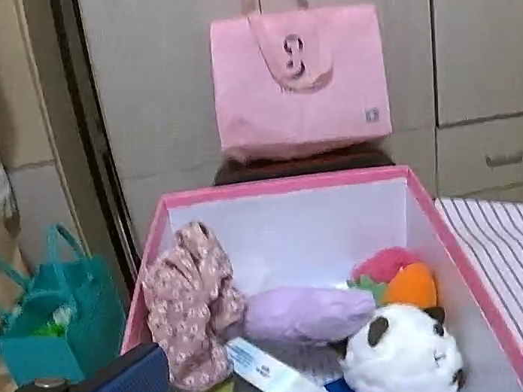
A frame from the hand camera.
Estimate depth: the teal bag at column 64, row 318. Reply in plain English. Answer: Somewhere near 101.5 centimeters.
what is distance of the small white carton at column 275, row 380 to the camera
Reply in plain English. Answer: 32.3 centimeters from the camera.
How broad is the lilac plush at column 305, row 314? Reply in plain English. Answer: Just about 3.7 centimeters.
